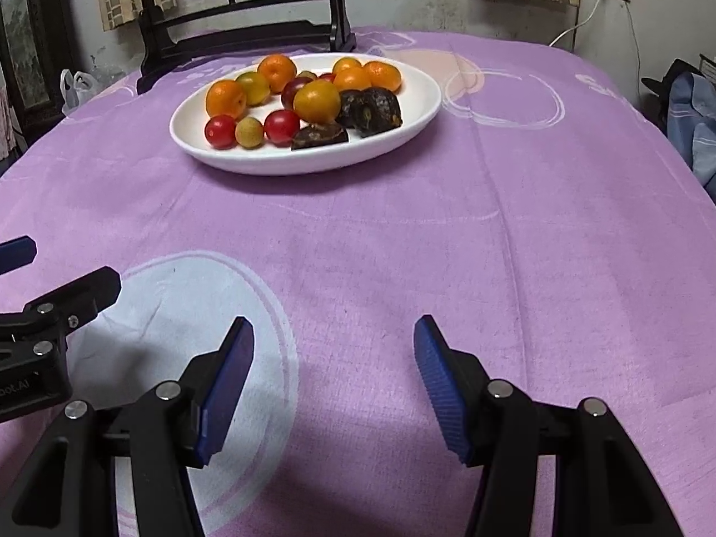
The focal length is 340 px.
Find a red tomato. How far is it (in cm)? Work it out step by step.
Location: (280, 125)
Edges: (270, 141), (291, 110)
Apparent size = √((291 - 270)² + (141 - 110)²) = 37 px
True size ≈ 3.1 cm
Distance from the camera = focal length × true size / apparent size = 340 × 3.1 / 37 = 28.5 cm
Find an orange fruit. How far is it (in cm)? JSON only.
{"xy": [224, 97], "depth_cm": 29.6}
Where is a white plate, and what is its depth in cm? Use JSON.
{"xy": [419, 95], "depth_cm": 31.1}
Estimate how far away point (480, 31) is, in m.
0.883
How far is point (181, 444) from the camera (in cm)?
6.0
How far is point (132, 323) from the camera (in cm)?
17.2
